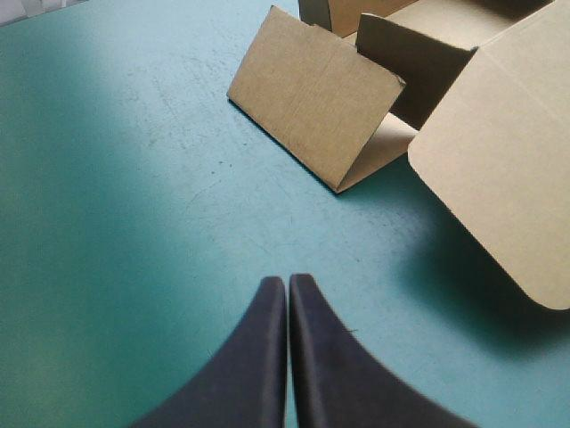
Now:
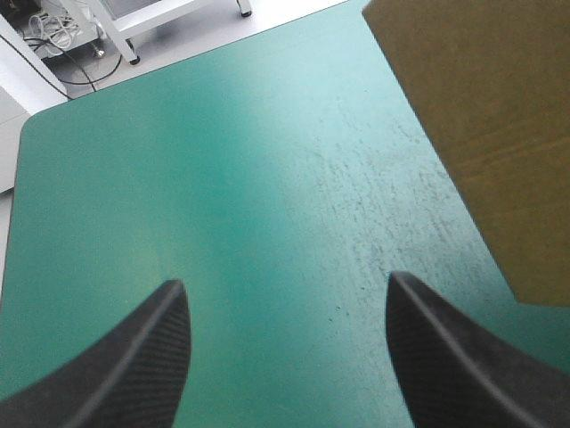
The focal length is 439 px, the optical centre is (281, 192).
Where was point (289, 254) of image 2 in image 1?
[168, 131]
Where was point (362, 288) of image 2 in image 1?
[245, 144]
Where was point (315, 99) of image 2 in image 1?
[190, 23]
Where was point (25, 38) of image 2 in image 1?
out of view
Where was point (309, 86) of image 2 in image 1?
[183, 16]
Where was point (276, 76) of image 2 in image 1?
[150, 12]
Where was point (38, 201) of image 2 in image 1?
out of view
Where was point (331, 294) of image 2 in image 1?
[214, 154]
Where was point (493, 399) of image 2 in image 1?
on the gripper
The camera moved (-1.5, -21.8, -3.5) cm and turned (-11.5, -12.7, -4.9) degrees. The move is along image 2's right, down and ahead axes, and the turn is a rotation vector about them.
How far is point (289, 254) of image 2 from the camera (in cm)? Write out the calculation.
Same point in image 1: (168, 131)
Lens distortion: small
With the camera's turn undone = (168, 131) rotated by (11.5, 12.7, 4.9) degrees = (274, 35)
Shift in y = 35 - 254 = -219 px
Pixels from centre = 35 - 192 = -157 px
Depth = (focal length * move down - pixels from centre * move ahead) / shift = (439 * (-21.8) - (-157) * (-3.5)) / (-219) = (-9570.2 - 549.5) / (-219) = -10119.7 / (-219) = 46.2 cm
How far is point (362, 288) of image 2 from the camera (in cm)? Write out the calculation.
Same point in image 1: (245, 144)
Lens distortion: small
With the camera's turn undone = (245, 144) rotated by (11.5, 12.7, 4.9) degrees = (352, 52)
Shift in y = 52 - 288 = -236 px
Pixels from centre = 52 - 192 = -140 px
Depth = (focal length * move down - pixels from centre * move ahead) / shift = (439 * (-21.8) - (-140) * (-3.5)) / (-236) = (-9570.2 - 490) / (-236) = -10060.2 / (-236) = 42.6 cm
